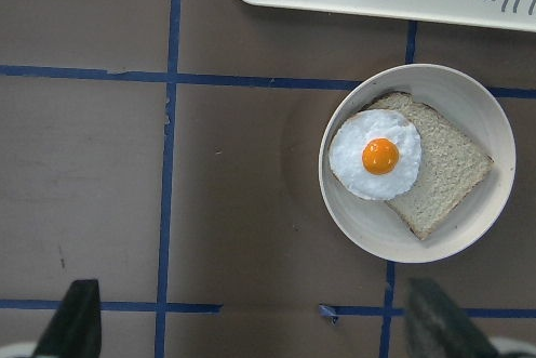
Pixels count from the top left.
Query: How far does the bread lie from the point of view of this shot in cm?
Result: 50.3 cm
Query: Tell me how wide the egg is. Measure in cm.
Result: 9.1 cm
